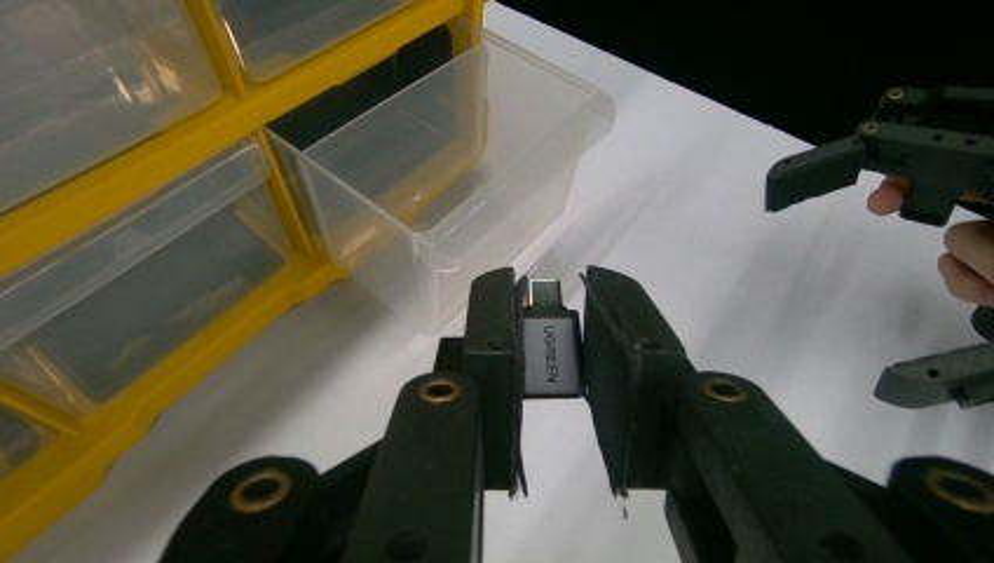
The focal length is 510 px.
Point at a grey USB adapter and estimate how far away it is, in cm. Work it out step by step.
Pixel: (549, 331)
Edge pixels: (552, 280), (552, 395)
Size in the image = 395 - 280 = 115 px
Physical size ≈ 2.2 cm
Depth = focal length · physical size / size in the image = 510 · 2.2 / 115 = 9.8 cm
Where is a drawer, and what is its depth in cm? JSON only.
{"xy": [109, 301], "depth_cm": 19.4}
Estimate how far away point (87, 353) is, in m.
0.20
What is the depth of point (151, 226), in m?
0.18
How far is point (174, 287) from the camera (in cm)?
21.4
